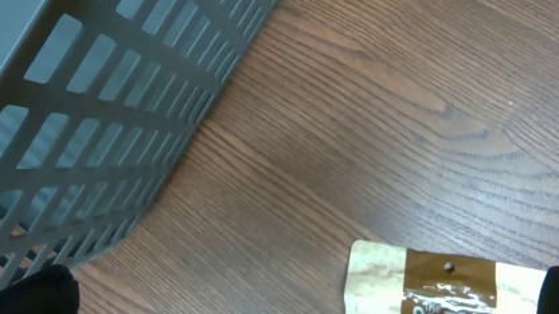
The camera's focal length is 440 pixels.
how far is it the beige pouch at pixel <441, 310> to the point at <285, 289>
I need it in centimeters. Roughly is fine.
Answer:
13 cm
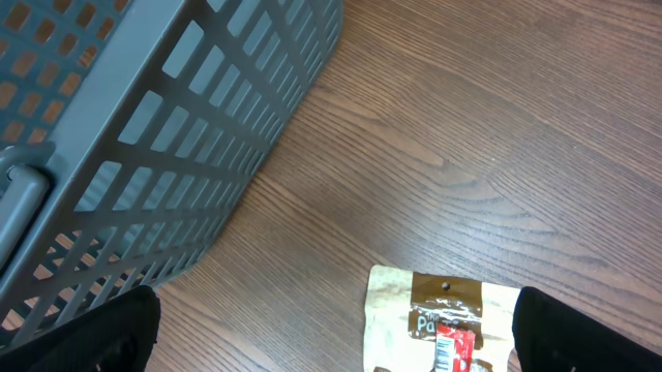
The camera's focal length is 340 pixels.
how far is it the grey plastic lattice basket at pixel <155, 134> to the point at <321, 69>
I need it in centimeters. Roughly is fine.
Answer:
25 cm
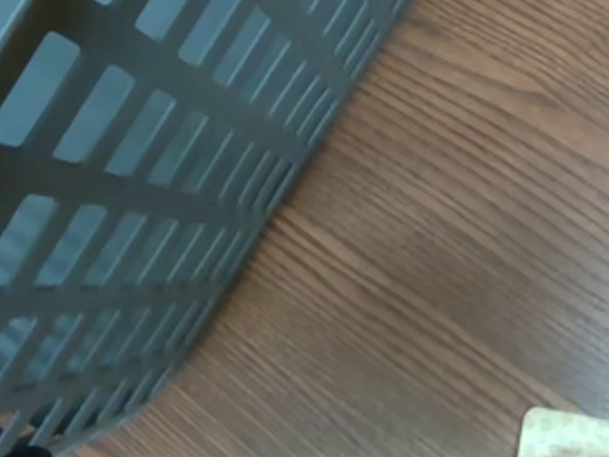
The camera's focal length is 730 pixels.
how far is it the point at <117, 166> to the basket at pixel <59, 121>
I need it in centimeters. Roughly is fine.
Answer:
4 cm
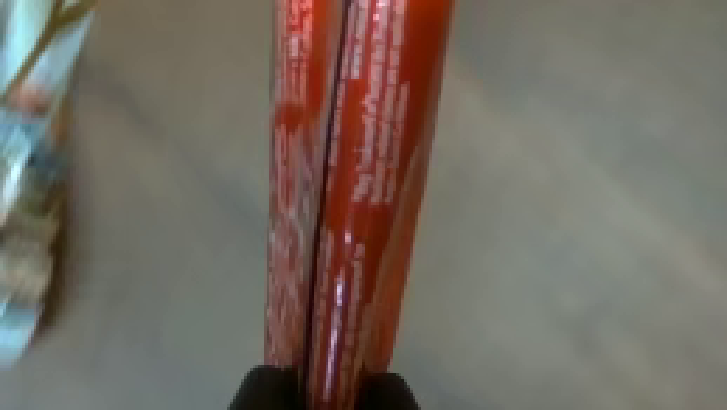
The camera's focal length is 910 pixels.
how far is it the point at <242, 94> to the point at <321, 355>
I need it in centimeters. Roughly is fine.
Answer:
19 cm
